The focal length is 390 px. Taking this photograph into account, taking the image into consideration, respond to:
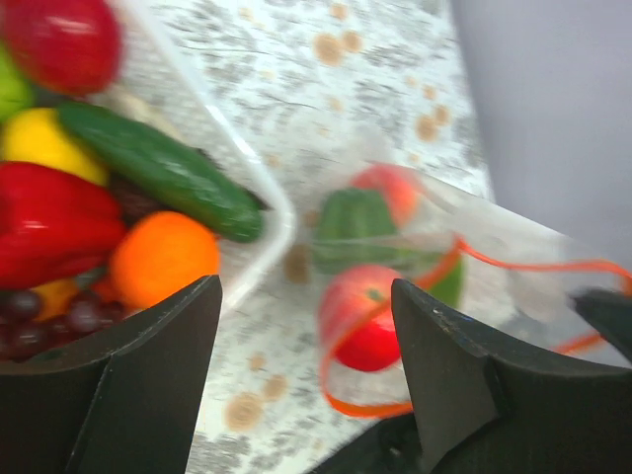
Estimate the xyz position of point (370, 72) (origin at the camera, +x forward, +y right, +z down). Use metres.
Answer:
(0.506, 0.082, -0.221)

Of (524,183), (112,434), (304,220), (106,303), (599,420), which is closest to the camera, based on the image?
(599,420)

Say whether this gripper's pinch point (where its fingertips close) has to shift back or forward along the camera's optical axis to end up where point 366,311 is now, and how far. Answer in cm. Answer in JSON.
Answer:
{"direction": "forward", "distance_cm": 11.3}

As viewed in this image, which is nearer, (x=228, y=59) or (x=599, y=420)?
(x=599, y=420)

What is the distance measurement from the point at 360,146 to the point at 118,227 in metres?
0.319

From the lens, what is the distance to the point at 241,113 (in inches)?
16.44

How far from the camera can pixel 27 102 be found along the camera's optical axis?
10.65 inches

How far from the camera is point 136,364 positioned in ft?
0.262

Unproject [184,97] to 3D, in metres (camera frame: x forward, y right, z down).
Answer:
(0.299, -0.096, -0.111)

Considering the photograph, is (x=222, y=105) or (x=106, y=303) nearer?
(x=106, y=303)

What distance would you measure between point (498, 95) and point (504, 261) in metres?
0.465

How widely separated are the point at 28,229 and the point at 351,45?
16.61 inches

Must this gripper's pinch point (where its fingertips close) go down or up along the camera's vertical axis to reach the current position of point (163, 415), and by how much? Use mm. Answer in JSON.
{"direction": "down", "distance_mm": 25}

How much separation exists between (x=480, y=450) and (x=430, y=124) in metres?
0.547

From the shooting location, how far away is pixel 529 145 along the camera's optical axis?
0.585 m

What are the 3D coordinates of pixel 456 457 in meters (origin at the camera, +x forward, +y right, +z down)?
(0.086, 0.033, 0.049)

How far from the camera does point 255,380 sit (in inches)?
16.64

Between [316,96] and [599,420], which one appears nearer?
[599,420]

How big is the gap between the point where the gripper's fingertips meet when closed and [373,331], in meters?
0.128

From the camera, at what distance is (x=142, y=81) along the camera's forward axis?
0.310 meters

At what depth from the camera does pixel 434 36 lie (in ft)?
1.861

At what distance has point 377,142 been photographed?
511mm

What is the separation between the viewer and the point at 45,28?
0.233 m

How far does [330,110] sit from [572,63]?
0.336m

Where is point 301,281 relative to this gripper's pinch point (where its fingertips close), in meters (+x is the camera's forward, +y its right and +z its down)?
(0.303, -0.006, 0.030)

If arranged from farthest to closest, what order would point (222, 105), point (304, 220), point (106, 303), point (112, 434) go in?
point (304, 220) → point (222, 105) → point (106, 303) → point (112, 434)

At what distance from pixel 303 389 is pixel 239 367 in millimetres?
87
